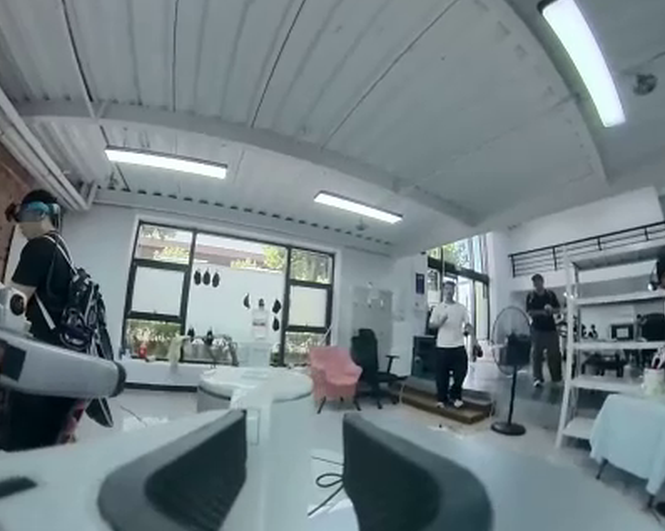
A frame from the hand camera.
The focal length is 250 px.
<question>What's the length of the vector from the spot at pixel (111, 176) to the spot at pixel (187, 262), in meters?</question>
<answer>1.75</answer>
<question>What's the 3D distance the spot at pixel (101, 236) to the spot at pixel (301, 278), in meters?</question>
<answer>3.40</answer>
<question>Which object has the greater depth, the spot at pixel (101, 236) or the spot at pixel (371, 129)?</question>
<answer>spot at pixel (101, 236)</answer>
<question>How far off is the spot at pixel (488, 441) from whoever took this picture, in meters?</question>
<answer>2.02</answer>
<question>Which is farther out, the spot at pixel (301, 278) or the spot at pixel (187, 262)?</question>
<answer>spot at pixel (301, 278)</answer>
